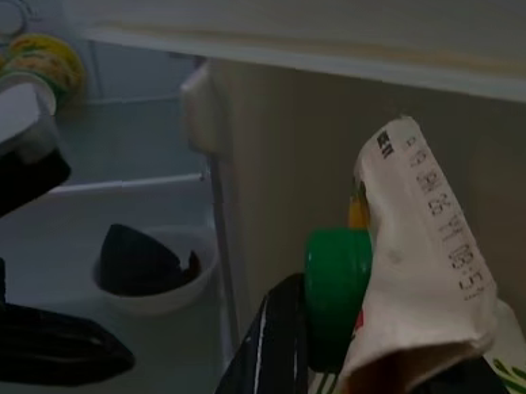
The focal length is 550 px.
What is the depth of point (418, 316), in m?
0.069
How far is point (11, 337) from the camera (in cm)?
20.0
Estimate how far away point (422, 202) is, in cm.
8.2
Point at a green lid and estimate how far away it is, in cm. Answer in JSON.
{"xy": [339, 252], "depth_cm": 9.1}
